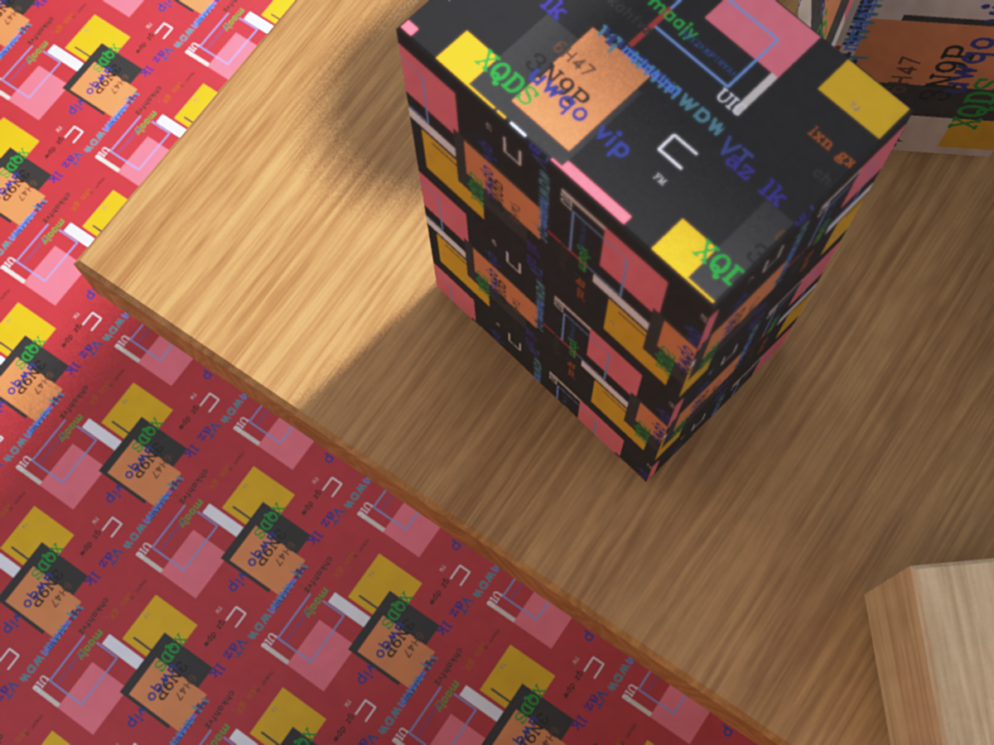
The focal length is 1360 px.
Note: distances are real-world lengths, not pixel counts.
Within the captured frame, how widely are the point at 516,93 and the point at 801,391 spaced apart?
0.182m

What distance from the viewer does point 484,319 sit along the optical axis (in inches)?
17.04

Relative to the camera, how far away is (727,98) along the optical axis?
29.4 centimetres

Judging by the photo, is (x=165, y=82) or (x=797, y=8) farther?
(x=165, y=82)

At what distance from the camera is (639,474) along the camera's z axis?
0.427m

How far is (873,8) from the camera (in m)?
0.384

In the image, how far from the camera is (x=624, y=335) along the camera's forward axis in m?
0.337

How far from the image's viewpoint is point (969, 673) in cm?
35.7

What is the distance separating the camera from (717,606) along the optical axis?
0.416 meters

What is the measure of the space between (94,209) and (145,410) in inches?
9.04

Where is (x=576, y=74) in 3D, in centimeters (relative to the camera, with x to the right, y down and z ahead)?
(1.7, -6.5, 29.6)

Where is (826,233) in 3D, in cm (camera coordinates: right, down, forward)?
(7.9, -3.4, 32.7)

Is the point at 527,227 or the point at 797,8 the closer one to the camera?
the point at 527,227

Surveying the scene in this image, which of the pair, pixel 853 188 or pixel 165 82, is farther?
pixel 165 82

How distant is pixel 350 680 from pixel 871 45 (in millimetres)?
978

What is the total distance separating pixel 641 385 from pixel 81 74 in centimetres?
125.8

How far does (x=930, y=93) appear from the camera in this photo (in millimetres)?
425

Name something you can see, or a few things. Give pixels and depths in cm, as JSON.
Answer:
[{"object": "box", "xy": [637, 191], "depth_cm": 28.7}]
